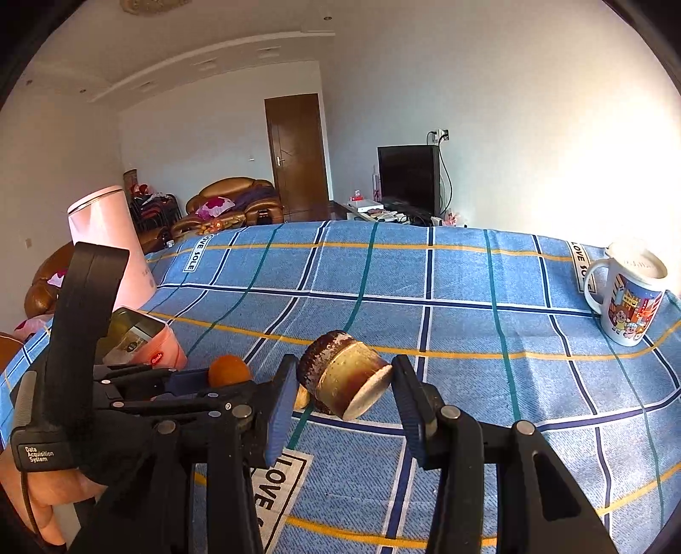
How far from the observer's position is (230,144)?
3393 mm

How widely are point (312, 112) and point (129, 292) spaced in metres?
4.47

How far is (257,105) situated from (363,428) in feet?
15.05

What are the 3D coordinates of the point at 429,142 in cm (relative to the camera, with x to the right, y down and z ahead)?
(56.4, -99.2, 145.6)

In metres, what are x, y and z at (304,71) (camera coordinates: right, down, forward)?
(-0.646, -3.682, 3.140)

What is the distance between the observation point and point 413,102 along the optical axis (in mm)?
1491

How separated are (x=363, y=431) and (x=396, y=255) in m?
0.22

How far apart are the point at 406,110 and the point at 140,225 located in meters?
3.84

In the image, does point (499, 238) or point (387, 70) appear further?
point (387, 70)

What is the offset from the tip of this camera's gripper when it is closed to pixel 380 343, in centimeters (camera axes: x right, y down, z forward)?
(3.3, 1.0, 10.8)

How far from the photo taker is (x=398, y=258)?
0.32 meters

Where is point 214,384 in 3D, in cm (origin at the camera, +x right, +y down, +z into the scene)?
(-9.9, 7.0, 17.5)

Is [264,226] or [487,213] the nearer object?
[264,226]

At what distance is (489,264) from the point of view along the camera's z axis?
28.7 cm

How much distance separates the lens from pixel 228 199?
321.9 cm

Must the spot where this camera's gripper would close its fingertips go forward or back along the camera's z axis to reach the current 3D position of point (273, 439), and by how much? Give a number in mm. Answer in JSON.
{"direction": "back", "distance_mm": 58}

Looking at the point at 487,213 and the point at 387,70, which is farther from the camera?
the point at 387,70

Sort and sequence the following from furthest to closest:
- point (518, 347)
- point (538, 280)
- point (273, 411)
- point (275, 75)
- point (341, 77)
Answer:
point (275, 75) > point (341, 77) > point (538, 280) > point (518, 347) > point (273, 411)

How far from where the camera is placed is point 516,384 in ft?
0.56

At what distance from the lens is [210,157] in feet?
11.04

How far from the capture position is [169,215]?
3.21 meters

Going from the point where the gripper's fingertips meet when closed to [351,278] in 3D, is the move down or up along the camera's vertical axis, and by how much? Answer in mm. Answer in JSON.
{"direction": "up", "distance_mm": 55}

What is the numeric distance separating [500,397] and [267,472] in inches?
6.93

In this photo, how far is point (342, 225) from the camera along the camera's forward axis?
0.37 m

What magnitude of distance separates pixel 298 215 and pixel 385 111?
2591mm

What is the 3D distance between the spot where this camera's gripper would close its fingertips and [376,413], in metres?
0.07

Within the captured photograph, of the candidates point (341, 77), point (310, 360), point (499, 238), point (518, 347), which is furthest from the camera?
point (341, 77)
